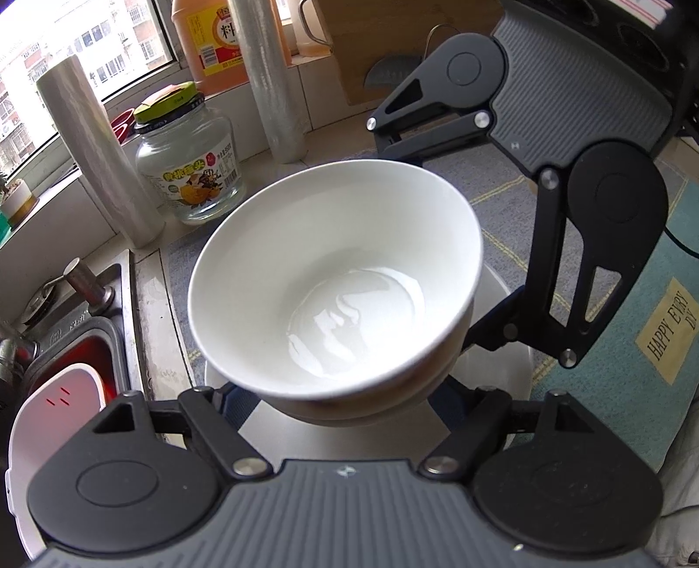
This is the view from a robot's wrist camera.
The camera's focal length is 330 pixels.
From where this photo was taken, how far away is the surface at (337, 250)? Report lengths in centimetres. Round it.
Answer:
16 cm
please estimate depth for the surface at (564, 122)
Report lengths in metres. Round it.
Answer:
0.09 m
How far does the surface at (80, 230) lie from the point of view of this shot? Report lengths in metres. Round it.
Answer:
0.33 m
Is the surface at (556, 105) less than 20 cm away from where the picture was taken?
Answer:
Yes
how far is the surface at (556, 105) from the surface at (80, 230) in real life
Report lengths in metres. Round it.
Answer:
0.51 m
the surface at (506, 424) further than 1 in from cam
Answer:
Yes
